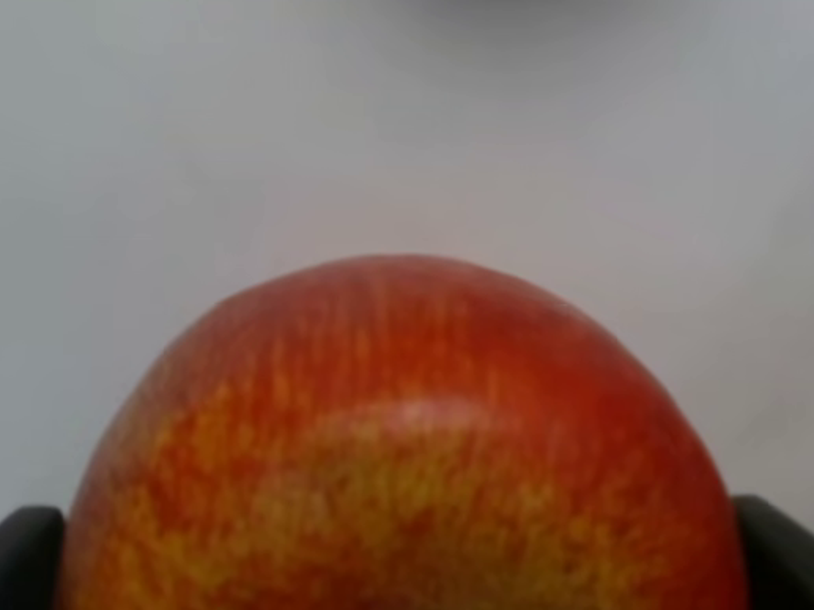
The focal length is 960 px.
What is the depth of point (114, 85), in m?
0.140
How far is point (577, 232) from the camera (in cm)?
15.0
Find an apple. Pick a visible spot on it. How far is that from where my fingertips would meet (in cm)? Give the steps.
Where the fingertips would meet: at (388, 520), depth ≈ 12.0 cm
Apple: at (405, 470), depth ≈ 8.6 cm
Forward = object depth - fingertip depth = 8.6 - 12.0 = -3.4 cm
Right of the fingertips ≈ 0.1 cm
Down from the fingertips ≈ -1.3 cm
Distance = √(forward² + right² + down²) = √((-3.4)² + 0.1² + (-1.3)²) = 3.6 cm
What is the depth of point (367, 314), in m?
0.095
